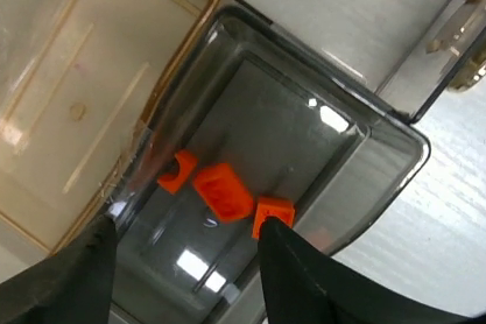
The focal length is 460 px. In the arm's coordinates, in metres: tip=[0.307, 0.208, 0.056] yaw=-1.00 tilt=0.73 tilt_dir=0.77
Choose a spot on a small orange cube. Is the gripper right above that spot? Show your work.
Small orange cube: at (217, 183)
Spot straight below the gripper: (210, 194)
Error right in the image ≈ 0.003 m
Error up in the image ≈ 0.004 m
Image right, in the arm's axes = (cos(yaw), sin(yaw)) = (cos(-1.00), sin(-1.00)) = (0.540, -0.841)
Image up, in the arm's axes = (-sin(yaw), cos(yaw)) = (0.841, 0.540)
Move = error right × image right + error up × image up = 0.003 × (0.540, -0.841) + 0.004 × (0.841, 0.540) = (0.005, 0.000) m
New position = tip + move = (0.307, 0.208) + (0.005, 0.000) = (0.312, 0.208) m
Length of the move = √(0.005² + 0.000²) = 0.005 m
Lined up (within 0.02 m)? 0.005 < 0.02, so yes
